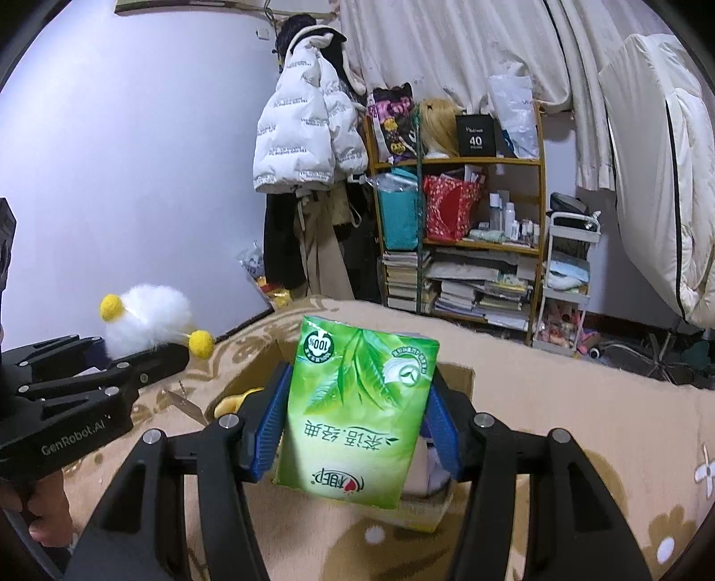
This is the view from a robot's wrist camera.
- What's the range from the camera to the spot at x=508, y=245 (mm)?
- around 904 millimetres
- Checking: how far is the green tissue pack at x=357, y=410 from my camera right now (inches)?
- around 3.6 inches
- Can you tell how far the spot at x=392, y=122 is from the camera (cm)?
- around 91.0 centimetres
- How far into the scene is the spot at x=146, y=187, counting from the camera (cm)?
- around 86.8 centimetres
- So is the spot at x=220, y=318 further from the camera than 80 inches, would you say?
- nope
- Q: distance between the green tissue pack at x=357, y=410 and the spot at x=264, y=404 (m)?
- around 0.033 metres
